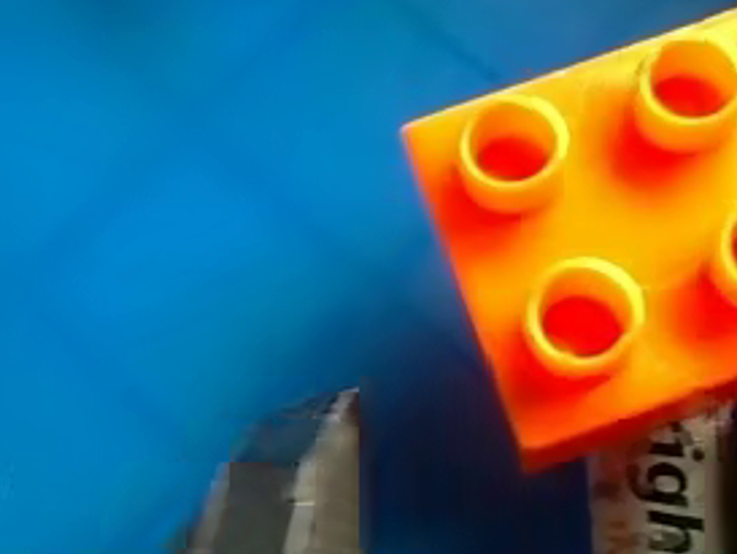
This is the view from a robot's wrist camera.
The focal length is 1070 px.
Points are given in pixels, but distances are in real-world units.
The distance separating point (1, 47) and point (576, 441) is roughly 0.075 metres.
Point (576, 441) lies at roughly 0.082 metres from the camera.
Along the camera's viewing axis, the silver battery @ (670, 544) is 0.086 metres out.
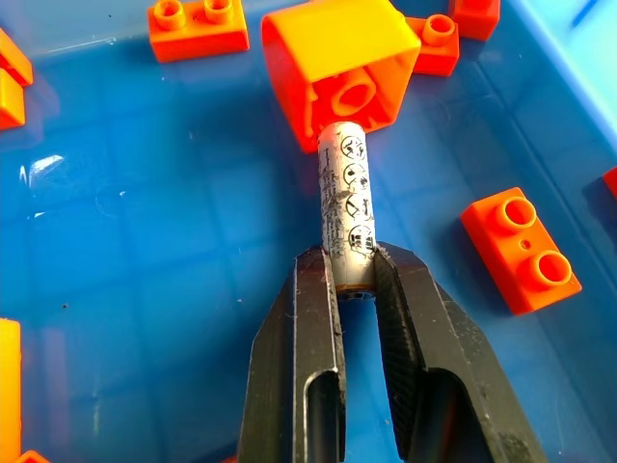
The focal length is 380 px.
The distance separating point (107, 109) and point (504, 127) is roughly 0.138 metres.
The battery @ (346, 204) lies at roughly 0.098 metres from the camera.
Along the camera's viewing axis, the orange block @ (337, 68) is 0.098 metres out.
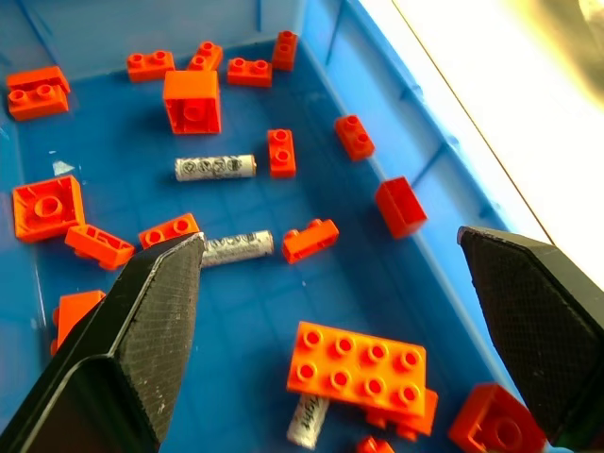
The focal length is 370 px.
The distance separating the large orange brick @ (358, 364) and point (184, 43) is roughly 0.240 metres.
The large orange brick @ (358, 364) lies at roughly 0.163 metres from the camera.
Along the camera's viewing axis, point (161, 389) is 0.068 metres out.
